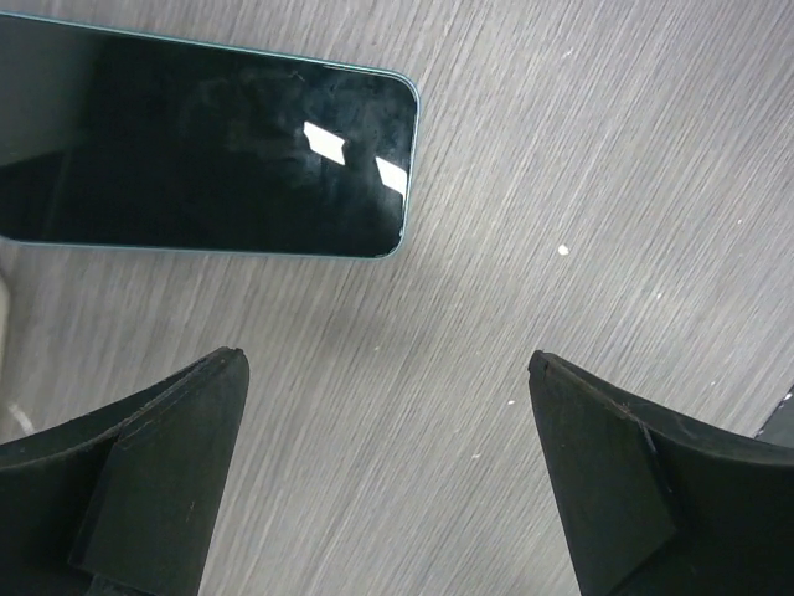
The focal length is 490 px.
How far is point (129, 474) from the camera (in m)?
0.082
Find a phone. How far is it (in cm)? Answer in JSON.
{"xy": [144, 142], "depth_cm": 16.5}
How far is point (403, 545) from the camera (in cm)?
26.5
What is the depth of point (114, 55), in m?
0.154
